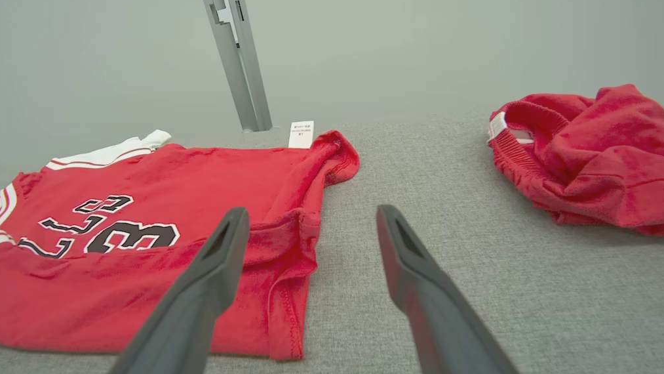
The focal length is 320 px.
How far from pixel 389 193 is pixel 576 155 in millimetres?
128

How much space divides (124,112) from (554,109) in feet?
2.70

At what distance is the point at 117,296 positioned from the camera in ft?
0.65

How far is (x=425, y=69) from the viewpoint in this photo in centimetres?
67.7

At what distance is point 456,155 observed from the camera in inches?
12.92

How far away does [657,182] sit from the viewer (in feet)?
0.70

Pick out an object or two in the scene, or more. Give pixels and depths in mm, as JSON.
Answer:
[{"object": "shallow groove", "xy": [402, 237], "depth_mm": 95}]

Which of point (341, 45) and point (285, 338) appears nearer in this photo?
point (285, 338)

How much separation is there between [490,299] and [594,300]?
0.182ft

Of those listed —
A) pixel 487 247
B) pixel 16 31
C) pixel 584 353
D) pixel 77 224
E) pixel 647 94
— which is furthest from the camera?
pixel 647 94

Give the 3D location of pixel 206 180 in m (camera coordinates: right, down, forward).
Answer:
(-0.128, -0.007, 0.319)

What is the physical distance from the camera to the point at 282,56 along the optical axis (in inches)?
25.88

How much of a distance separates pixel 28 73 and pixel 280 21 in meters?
0.61

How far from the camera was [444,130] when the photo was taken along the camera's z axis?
0.38 meters

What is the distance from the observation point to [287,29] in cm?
62.9

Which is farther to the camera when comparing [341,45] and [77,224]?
[341,45]

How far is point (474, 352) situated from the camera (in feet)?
0.21

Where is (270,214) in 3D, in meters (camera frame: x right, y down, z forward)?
(-0.048, 0.022, 0.251)
